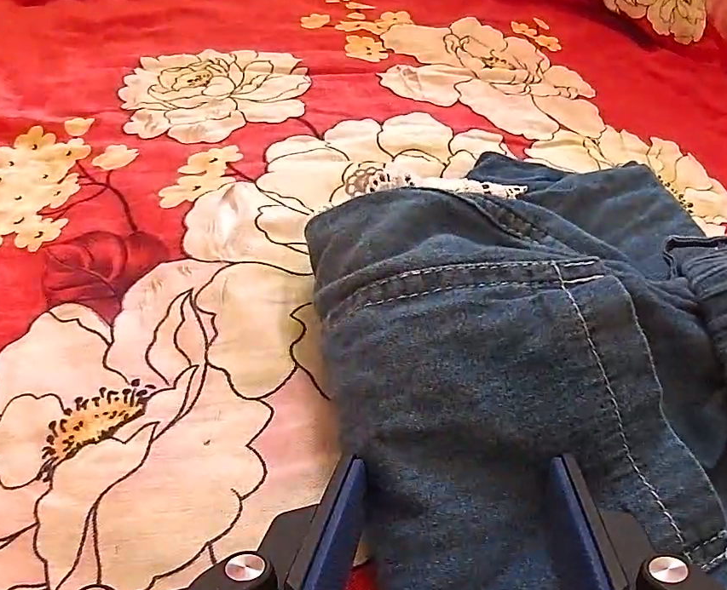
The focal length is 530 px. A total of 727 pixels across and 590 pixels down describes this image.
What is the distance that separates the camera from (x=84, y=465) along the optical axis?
0.402 ft

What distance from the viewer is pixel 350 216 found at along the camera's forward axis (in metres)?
0.156

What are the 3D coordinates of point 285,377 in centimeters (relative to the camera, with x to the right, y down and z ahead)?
(-2.3, 2.4, 15.3)

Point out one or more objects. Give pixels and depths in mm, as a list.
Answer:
- red floral blanket (96, 243): 188 mm

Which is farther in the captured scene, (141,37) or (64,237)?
(141,37)

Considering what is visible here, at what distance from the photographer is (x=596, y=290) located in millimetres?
124

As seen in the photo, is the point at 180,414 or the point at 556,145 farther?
the point at 556,145

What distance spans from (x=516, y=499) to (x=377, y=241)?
3.05 inches

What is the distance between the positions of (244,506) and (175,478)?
0.065 feet

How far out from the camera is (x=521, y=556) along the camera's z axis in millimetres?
101

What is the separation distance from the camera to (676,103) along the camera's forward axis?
0.368 metres

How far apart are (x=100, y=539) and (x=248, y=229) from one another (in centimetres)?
12.2

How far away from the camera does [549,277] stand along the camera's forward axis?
0.426 ft

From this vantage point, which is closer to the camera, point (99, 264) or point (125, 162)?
point (99, 264)

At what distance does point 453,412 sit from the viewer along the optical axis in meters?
0.116

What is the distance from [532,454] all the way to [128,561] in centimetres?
10.0

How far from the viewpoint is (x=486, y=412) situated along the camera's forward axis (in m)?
0.115

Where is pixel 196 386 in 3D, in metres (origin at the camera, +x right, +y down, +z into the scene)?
(-0.049, 0.025, 0.147)
